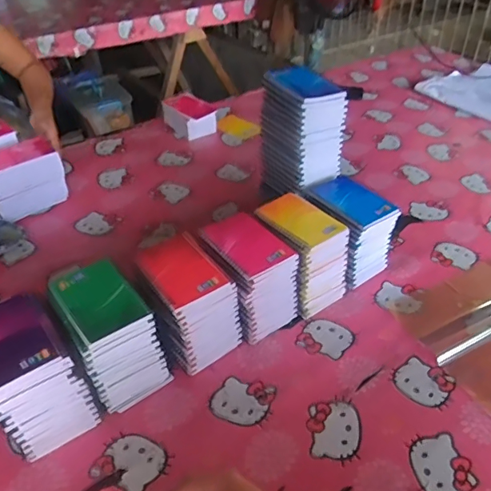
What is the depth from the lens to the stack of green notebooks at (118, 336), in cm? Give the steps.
Opposite edges: (76, 265), (142, 400)
True size across the line of sight ≈ 20.1 cm
Apparent size = √((142 − 76)² + (400 − 265)²) = 150 px
Focal length ≈ 500 px
Depth = focal length × true size / apparent size = 500 × 20.1 / 150 = 67.0 cm
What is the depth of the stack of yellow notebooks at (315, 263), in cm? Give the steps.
Opposite edges: (288, 193), (336, 302)
True size across the line of sight ≈ 19.2 cm
Apparent size = √((336 − 288)² + (302 − 193)²) = 119 px
Depth = focal length × true size / apparent size = 500 × 19.2 / 119 = 80.7 cm
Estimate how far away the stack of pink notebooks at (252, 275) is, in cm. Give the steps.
Opposite edges: (234, 214), (285, 326)
True size across the line of sight ≈ 18.9 cm
Apparent size = √((285 − 234)² + (326 − 214)²) = 123 px
Depth = focal length × true size / apparent size = 500 × 18.9 / 123 = 76.8 cm
